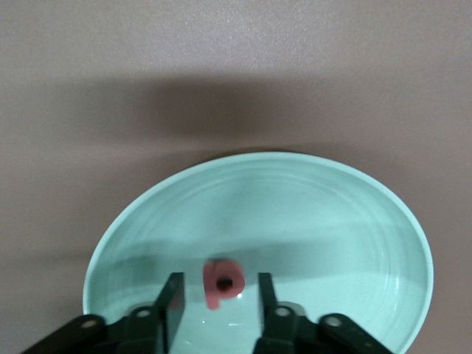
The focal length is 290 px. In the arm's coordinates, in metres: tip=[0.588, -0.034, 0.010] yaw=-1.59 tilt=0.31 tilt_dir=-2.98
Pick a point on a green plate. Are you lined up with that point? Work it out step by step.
Green plate: pixel (147, 220)
Going straight down, the gripper lands at: (220, 288)
Gap right in the picture: about -0.034 m
Gap up in the picture: about 0.047 m
Picture right, in the arm's axes = (cos(yaw), sin(yaw)) = (cos(-1.59), sin(-1.59)) = (-0.019, -1.000)
Picture up, in the arm's axes = (-sin(yaw), cos(yaw)) = (1.000, -0.019)
Move = gap right * picture right + gap up * picture up = -0.034 * (-0.019, -1.000) + 0.047 * (1.000, -0.019) = (0.048, 0.033) m
Target = tip + move = (0.588, -0.034) + (0.048, 0.033) = (0.636, -0.001) m
Distance to move = sqrt(0.048^2 + 0.033^2) = 0.058 m
Lined up (within 0.02 m)? 0.058 >= 0.02, so no
